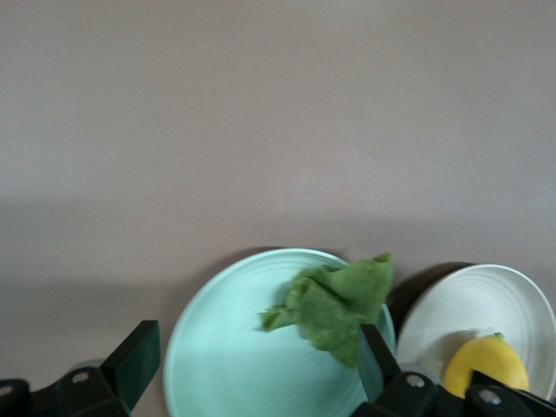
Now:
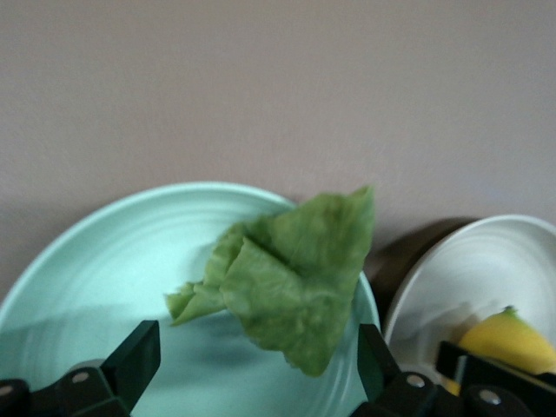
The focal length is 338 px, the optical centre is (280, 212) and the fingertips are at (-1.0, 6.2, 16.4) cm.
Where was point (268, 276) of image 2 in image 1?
[325, 305]
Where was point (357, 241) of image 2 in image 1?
[382, 287]
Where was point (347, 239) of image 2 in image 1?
[375, 285]
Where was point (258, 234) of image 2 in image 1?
[317, 276]
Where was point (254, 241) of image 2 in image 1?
[315, 281]
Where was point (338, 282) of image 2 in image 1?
[368, 309]
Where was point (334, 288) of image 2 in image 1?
[365, 313]
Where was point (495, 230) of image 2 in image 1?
[481, 273]
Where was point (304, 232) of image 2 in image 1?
[349, 280]
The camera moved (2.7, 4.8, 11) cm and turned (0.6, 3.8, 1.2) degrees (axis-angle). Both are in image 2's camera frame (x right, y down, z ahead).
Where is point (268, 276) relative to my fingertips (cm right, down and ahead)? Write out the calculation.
In image 1: (325, 305)
Lens distortion: small
With the camera's turn undone = (325, 305) rotated by (-0.6, -3.8, -1.2) degrees = (304, 307)
Shift in x = 304 − 268 = 36 px
Pixels from centre = 304 − 280 = 24 px
Depth = (focal length × move right − pixels from centre × move ahead) ÷ shift = (338 × 2.7 − 24 × 11) ÷ 36 = (912.6 − 264) ÷ 36 = 648.6 ÷ 36 = 18.0 cm
Right of the camera = (x − centre x) × depth ÷ focal length = (268 − 280) × 18.0 ÷ 338 = -0.6 cm
Down from the camera = (y − centre y) × depth ÷ focal length = (276 − 212) × 18.0 ÷ 338 = 3.4 cm
From the fingertips = (right, down, depth) − fingertips = (-0.6, 3.4, 18.0) − (-1.0, 6.2, 16.4) = (0.4, -2.8, 1.6) cm
Between the fingers? no
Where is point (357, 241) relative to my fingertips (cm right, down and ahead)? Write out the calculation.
In image 1: (382, 287)
Lens distortion: small
With the camera's turn undone = (382, 287) rotated by (-0.6, -3.8, -1.2) degrees = (360, 287)
Shift in y = 287 − 241 = 46 px
Pixels from centre = 287 − 212 = 75 px
Depth = (focal length × move down − pixels from centre × move ahead) ÷ shift = (338 × 4.8 − 75 × 11) ÷ 46 = (1622.4 − 825) ÷ 46 = 797.4 ÷ 46 = 17.3 cm
Right of the camera = (x − centre x) × depth ÷ focal length = (357 − 280) × 17.3 ÷ 338 = 3.9 cm
Down from the camera = (y − centre y) × depth ÷ focal length = (241 − 212) × 17.3 ÷ 338 = 1.5 cm
From the fingertips = (right, down, depth) − fingertips = (3.9, 1.5, 17.3) − (-1.0, 6.2, 16.4) = (4.9, -4.7, 0.9) cm
Between the fingers? no
